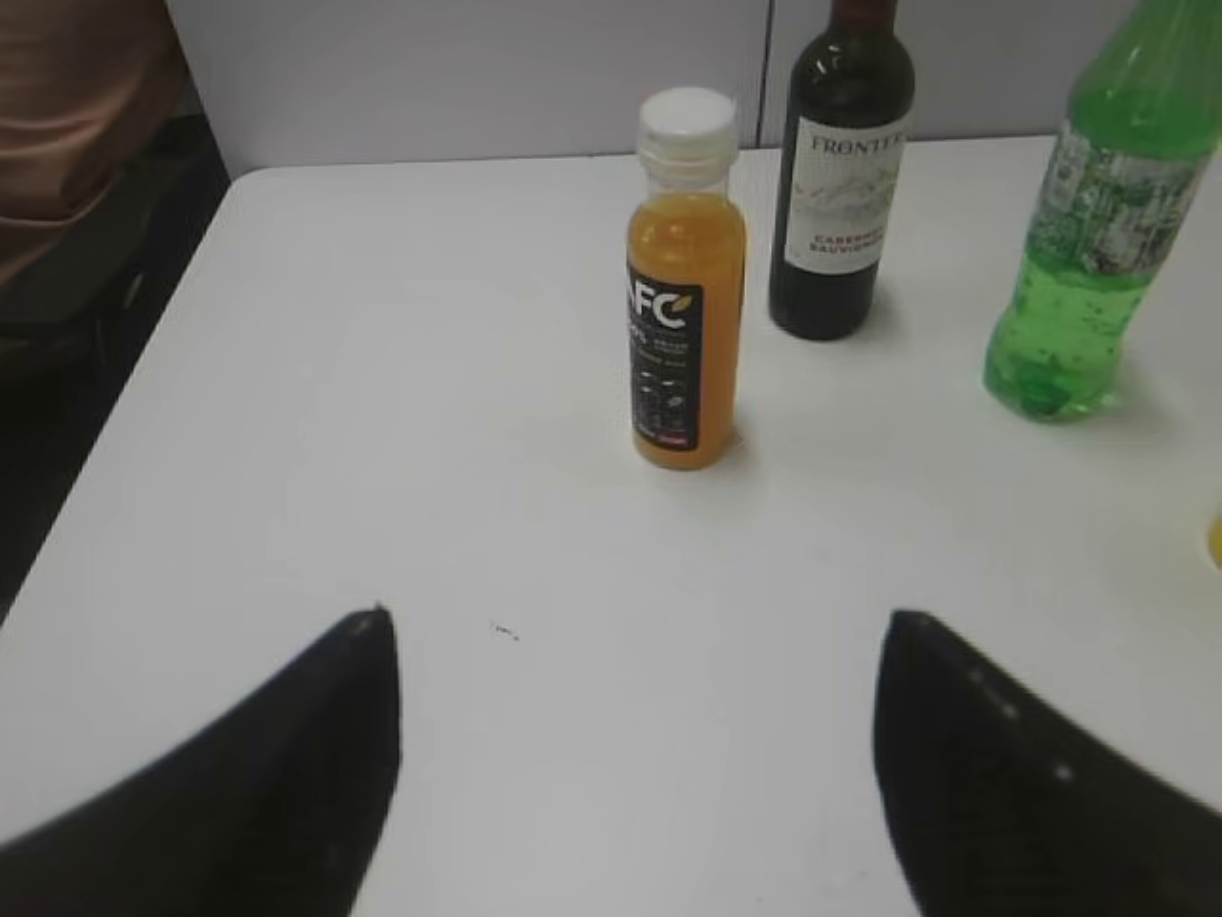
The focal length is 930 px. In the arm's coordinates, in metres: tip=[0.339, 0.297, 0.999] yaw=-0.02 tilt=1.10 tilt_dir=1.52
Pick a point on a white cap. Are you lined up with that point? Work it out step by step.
White cap: at (688, 127)
Where the gripper would land if lowered vertically: below the image
Gap right in the image ≈ 0.026 m
Gap up in the image ≈ 0.262 m
Image right, in the arm's axes = (cos(yaw), sin(yaw)) = (cos(-0.02), sin(-0.02)) = (1.000, -0.020)
Image up, in the arm's axes = (-sin(yaw), cos(yaw)) = (0.020, 1.000)
Move = gap right × image right + gap up × image up = 0.026 × (1.000, -0.020) + 0.262 × (0.020, 1.000) = (0.031, 0.261) m
Target = tip + move = (0.339, 0.297) + (0.031, 0.261) = (0.370, 0.558) m
Distance to move = √(0.031² + 0.261²) = 0.263 m
Lined up (within 0.02 m)? 0.263 ≥ 0.02, so no
